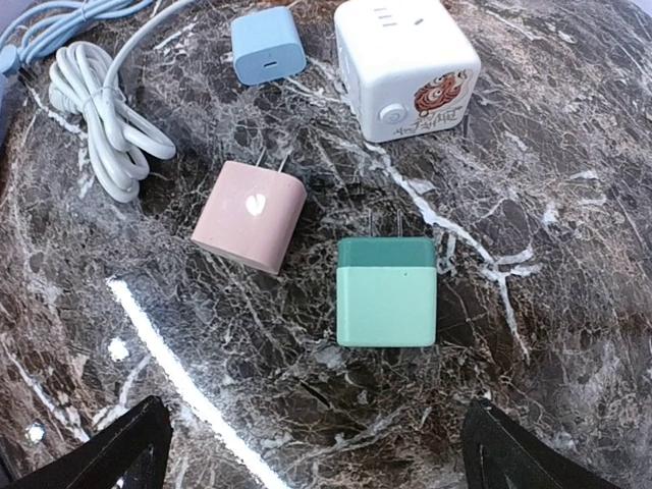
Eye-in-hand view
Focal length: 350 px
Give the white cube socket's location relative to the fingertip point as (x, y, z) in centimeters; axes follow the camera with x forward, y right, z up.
(3.5, 3.8, 12.8)
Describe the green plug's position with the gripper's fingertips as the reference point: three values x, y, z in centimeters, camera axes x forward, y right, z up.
(4.3, 2.7, 4.0)
